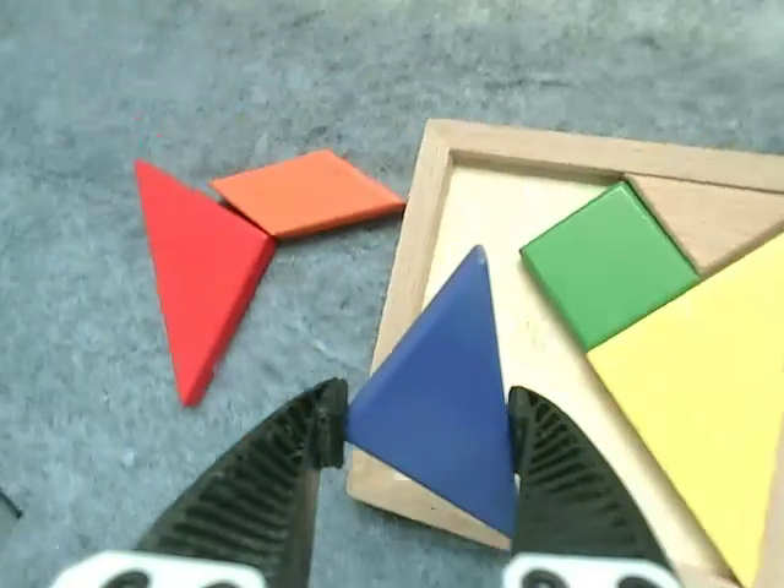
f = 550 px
Of the green square at 608,259 and the orange parallelogram at 305,192, which one is farther from the camera? Tell me briefly.
Looks like the orange parallelogram.
Need depth of the tan triangle at 716,214 from the camera. Give it in m. Tell me briefly.
Approximately 0.150 m.
What would you say the width of the green square at 608,259 is? Give it in m. Tell me briefly.
I'd put it at 0.036 m.
